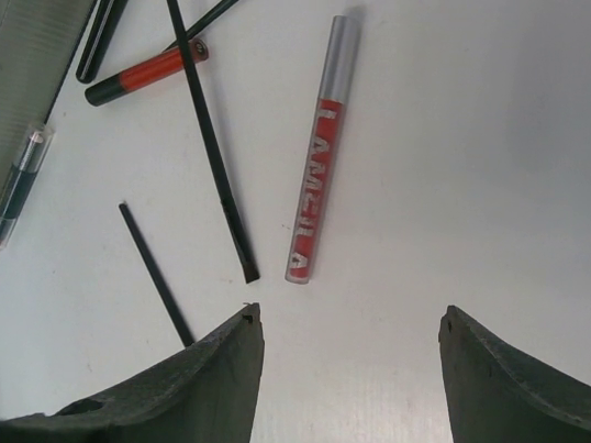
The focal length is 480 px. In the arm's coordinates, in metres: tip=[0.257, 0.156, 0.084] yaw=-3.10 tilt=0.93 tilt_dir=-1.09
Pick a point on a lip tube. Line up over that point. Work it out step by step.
Lip tube: pixel (24, 168)
Where the gripper would land: (437, 283)
Error right in the picture ≈ -0.328 m
Error up in the picture ≈ 0.068 m
Picture right, in the arm's axes = (cos(yaw), sin(yaw)) = (cos(-3.10), sin(-3.10)) = (-0.999, -0.042)
Picture up, in the arm's axes = (-sin(yaw), cos(yaw)) = (0.042, -0.999)
Move = error right × picture right + error up × picture up = -0.328 × (-0.999, -0.042) + 0.068 × (0.042, -0.999) = (0.331, -0.054) m
Target = tip + move = (0.257, 0.156) + (0.331, -0.054) = (0.588, 0.102) m
Length of the move = √(0.331² + (-0.054)²) = 0.335 m
Lined up before moving (within 0.02 m)? 0.335 ≥ 0.02, so no
